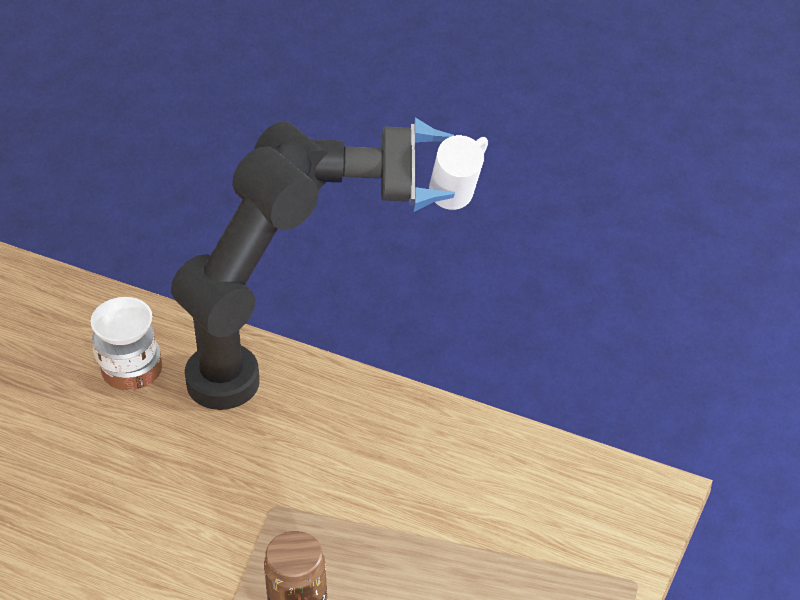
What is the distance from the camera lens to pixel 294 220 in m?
2.264

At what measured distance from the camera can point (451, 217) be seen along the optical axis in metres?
3.899

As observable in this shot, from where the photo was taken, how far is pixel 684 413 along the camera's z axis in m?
3.487

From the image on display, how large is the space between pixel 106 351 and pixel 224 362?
16.4 centimetres

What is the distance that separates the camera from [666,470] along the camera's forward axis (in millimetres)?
2318

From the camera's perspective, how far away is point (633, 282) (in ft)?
12.303

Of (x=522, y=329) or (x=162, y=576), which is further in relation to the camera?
(x=522, y=329)

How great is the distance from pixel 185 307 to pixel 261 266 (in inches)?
58.85

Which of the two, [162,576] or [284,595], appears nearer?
[284,595]

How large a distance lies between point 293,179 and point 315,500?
0.420m

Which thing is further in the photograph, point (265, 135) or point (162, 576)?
point (265, 135)

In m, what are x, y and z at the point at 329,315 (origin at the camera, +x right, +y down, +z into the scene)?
(-0.148, 0.033, 3.687)

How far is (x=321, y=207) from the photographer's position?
3.925 m

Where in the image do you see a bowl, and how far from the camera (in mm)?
(121, 320), 2416 mm

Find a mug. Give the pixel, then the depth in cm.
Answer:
(458, 169), 244.1 cm

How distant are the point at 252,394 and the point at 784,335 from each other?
5.207 feet

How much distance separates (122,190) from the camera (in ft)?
13.027

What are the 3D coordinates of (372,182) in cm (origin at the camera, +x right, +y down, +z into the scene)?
(-6.3, -26.7, 398.4)

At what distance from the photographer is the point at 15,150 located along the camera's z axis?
4.072 meters
